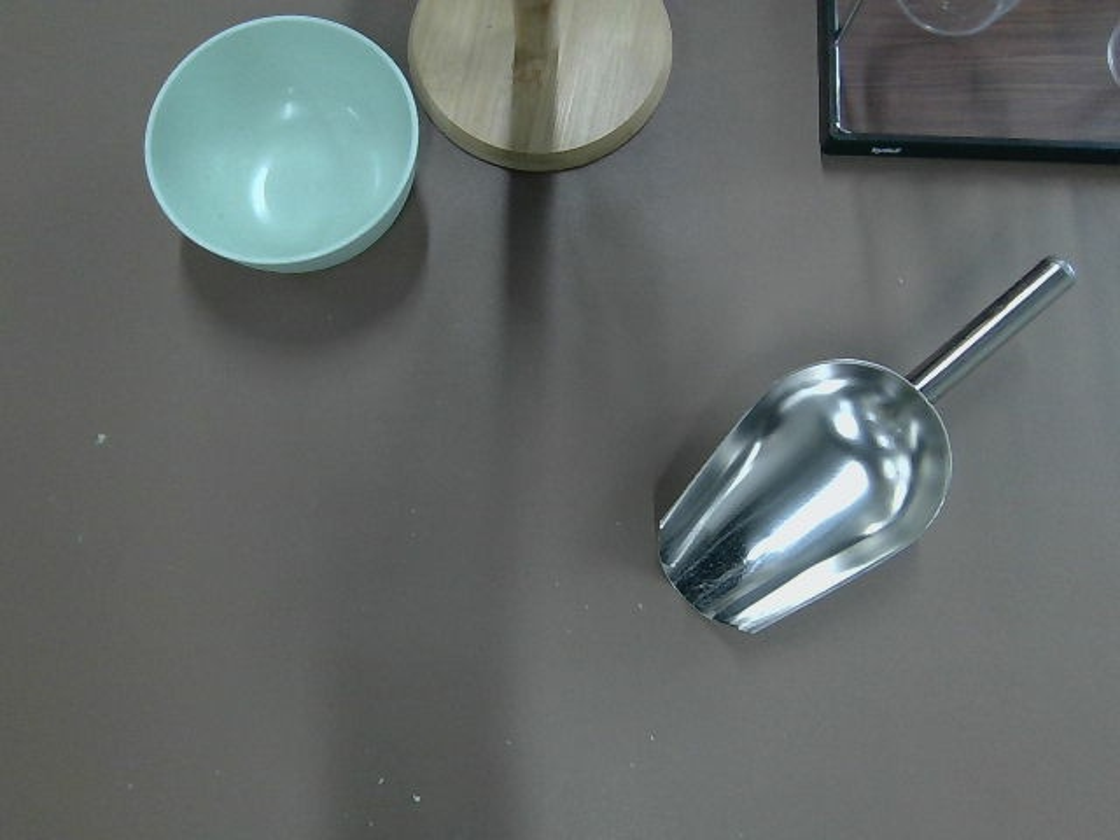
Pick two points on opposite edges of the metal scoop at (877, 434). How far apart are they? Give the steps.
Real size ≈ 8.9 cm
Edge pixels: (834, 360), (928, 522)
Size in pixels = √((928 - 834)² + (522 - 360)²) = 187 px
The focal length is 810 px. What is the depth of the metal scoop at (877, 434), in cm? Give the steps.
Depth = focal length · real size / size in pixels = 810 · 8.9 / 187 = 38.6 cm
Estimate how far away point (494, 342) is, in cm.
43.9
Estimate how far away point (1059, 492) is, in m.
0.423
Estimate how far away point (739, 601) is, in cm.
39.6
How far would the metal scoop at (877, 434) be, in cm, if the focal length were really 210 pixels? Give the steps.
Depth = focal length · real size / size in pixels = 210 · 8.9 / 187 = 10.0 cm
